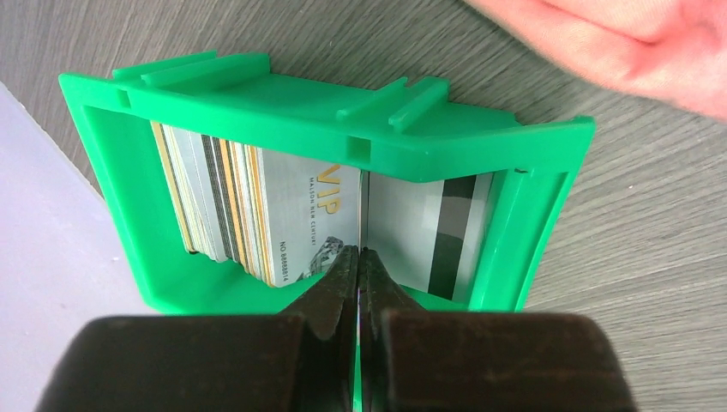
The camera is separated from the striped card at pixel 429,232 by 18.0 centimetres.
The camera depth at the green tray at pixel 327,94 is 15.1 centimetres.
Looking through the camera, the credit cards at pixel 223,198 are about 16.2 centimetres away.
Out of the surface at 50,359 and the grey VIP card at pixel 313,215, closest to the camera is the grey VIP card at pixel 313,215.
